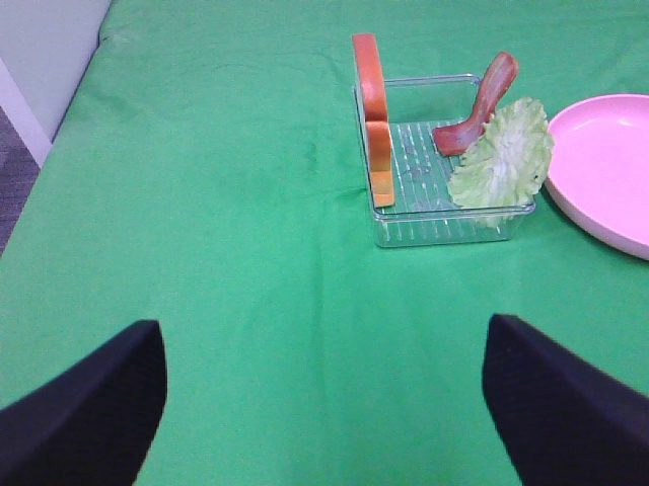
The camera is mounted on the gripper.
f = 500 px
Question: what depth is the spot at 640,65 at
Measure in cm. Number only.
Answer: 61.4

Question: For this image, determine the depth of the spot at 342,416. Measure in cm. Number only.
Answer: 35.0

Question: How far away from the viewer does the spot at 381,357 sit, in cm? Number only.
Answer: 37.8

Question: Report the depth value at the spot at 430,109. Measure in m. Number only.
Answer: 0.548

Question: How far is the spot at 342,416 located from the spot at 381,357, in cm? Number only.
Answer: 5.3

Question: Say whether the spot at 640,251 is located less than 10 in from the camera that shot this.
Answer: No.

